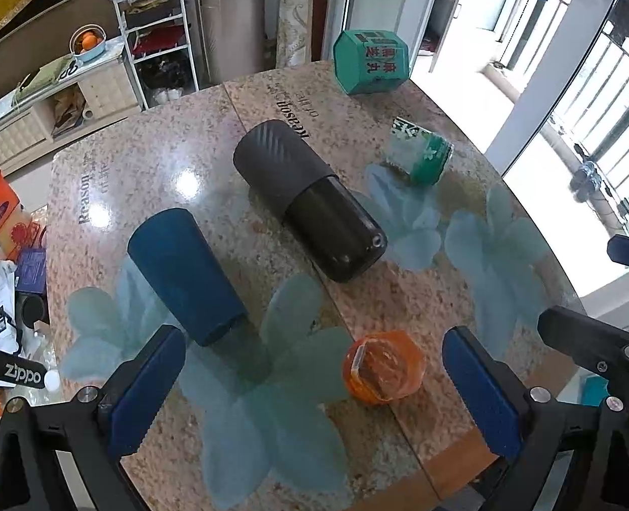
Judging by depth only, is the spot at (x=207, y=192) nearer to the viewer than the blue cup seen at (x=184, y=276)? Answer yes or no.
No
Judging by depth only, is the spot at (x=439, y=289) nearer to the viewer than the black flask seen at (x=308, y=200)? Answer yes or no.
No
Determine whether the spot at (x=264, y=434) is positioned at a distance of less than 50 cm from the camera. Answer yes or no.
Yes
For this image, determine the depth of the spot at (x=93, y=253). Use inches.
Roughly 12 in from the viewpoint.
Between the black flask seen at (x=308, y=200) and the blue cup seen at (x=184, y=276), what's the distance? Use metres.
The distance is about 0.13 m.
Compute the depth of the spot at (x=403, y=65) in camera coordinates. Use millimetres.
Depth: 396 mm.
